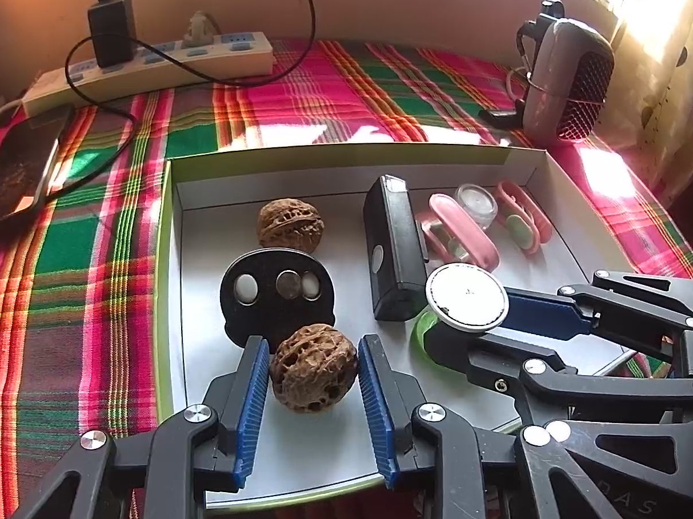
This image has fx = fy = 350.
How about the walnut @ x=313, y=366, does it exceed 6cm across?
no

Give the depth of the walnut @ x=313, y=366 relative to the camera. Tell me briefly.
The camera sees the walnut @ x=313, y=366 at a depth of 0.106m.

